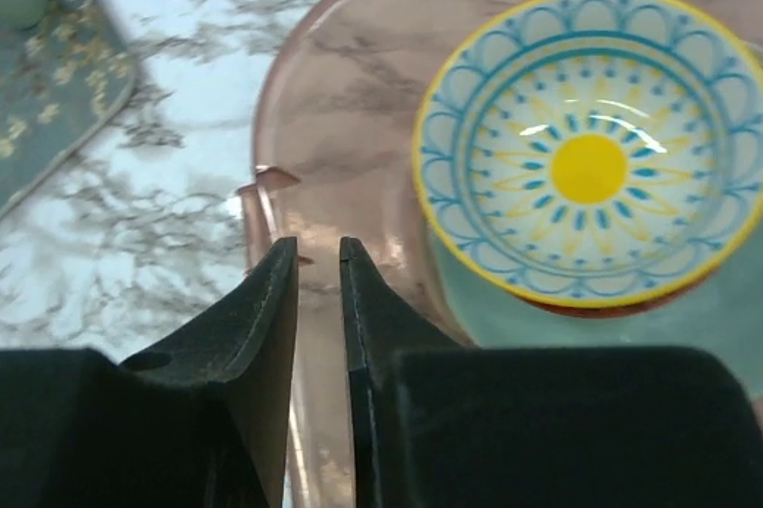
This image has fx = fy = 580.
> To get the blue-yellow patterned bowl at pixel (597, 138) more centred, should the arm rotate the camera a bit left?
No.
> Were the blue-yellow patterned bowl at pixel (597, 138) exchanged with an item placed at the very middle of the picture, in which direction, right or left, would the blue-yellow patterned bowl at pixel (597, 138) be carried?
Left.
